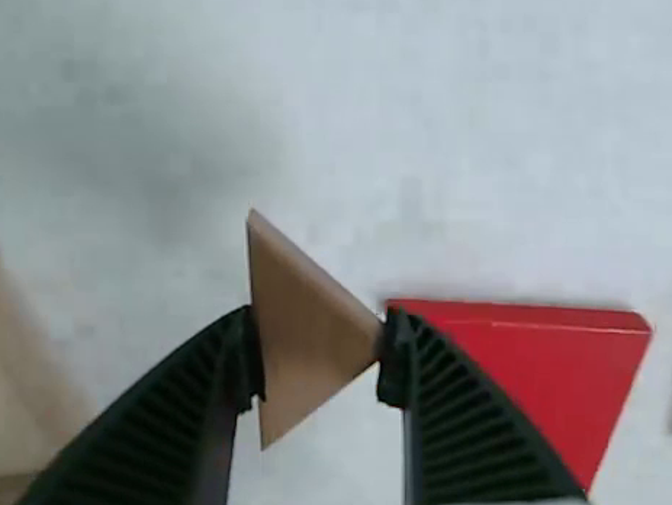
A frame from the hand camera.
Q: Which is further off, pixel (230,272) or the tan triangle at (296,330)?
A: pixel (230,272)
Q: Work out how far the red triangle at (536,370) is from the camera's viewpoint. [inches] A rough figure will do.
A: 7
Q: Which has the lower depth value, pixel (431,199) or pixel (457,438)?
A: pixel (457,438)
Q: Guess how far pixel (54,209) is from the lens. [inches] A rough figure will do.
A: 6
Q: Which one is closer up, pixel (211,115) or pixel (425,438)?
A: pixel (425,438)
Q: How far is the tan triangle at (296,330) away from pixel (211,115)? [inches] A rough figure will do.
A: 2
